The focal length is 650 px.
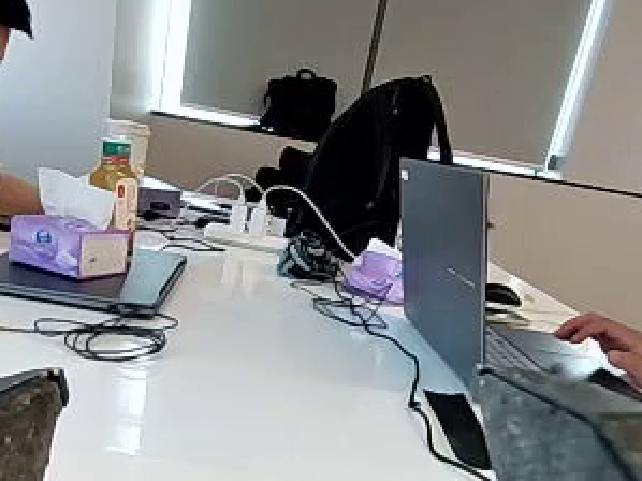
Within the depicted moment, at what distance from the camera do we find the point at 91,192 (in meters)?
0.82

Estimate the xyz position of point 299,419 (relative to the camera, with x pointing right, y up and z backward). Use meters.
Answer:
(-0.018, -0.159, -0.563)

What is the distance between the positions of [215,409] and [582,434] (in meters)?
0.51

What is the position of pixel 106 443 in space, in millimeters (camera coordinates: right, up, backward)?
(-158, -149, -452)

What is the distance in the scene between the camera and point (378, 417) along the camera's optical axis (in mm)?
604

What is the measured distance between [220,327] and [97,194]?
0.774 ft

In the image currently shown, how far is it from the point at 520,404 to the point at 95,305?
71.3 cm

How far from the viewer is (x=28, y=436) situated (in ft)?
0.27

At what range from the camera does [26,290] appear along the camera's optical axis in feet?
2.38

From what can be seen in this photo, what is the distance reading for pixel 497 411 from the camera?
0.09 m

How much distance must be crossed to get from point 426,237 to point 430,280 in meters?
0.06

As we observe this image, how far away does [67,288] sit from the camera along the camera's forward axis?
0.75 metres

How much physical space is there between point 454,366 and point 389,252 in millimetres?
330

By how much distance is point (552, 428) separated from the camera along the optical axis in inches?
2.99

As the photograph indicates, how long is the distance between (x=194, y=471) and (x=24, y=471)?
1.282ft

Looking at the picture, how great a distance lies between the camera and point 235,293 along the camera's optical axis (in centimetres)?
94.4

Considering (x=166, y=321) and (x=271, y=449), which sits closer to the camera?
(x=271, y=449)

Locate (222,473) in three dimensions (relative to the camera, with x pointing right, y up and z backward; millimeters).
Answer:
(-70, -168, -447)

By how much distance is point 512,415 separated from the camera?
0.283 feet
